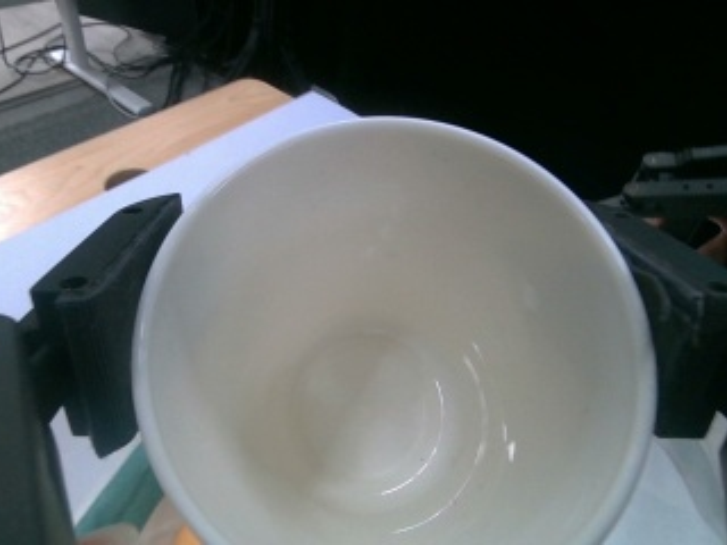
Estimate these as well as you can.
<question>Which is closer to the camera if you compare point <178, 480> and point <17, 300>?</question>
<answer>point <178, 480></answer>
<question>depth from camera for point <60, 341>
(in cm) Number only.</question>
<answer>7.2</answer>
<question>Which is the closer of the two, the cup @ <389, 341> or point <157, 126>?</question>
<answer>cup @ <389, 341></answer>
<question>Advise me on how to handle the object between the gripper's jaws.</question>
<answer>Grip gently and keep it upright.</answer>
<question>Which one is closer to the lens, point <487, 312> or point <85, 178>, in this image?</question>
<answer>point <487, 312></answer>
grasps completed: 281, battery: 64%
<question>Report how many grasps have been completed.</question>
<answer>281 grasps have been completed.</answer>
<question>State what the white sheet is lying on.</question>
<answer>The white sheet is lying on a light wooden table.</answer>
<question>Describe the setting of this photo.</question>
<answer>It looks like an indoor workspace with a light wooden table and cables on the floor behind it.</answer>
